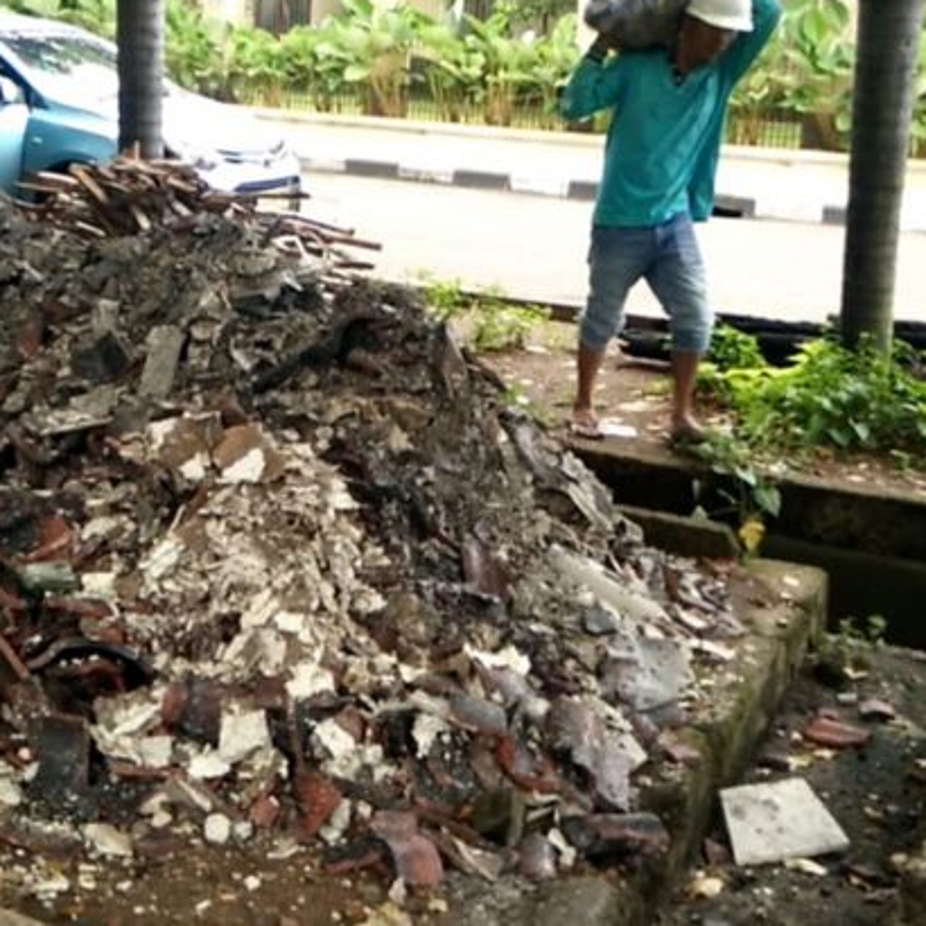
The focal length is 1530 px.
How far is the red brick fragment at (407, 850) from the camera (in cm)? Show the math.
Edges: (386, 810), (431, 889)
Physical size: about 17.9 cm
Size in pixels = sqrt((431 - 386)^2 + (889 - 810)^2) = 91 px
Depth = focal length * physical size / size in pixels = 1530 * 17.9 / 91 = 301.0 cm
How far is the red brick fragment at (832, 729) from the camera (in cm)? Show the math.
Edges: (806, 725), (867, 742)
Physical size: about 17.4 cm
Size in pixels = sqrt((867 - 806)^2 + (742 - 725)^2) = 63 px
Depth = focal length * physical size / size in pixels = 1530 * 17.4 / 63 = 422.6 cm
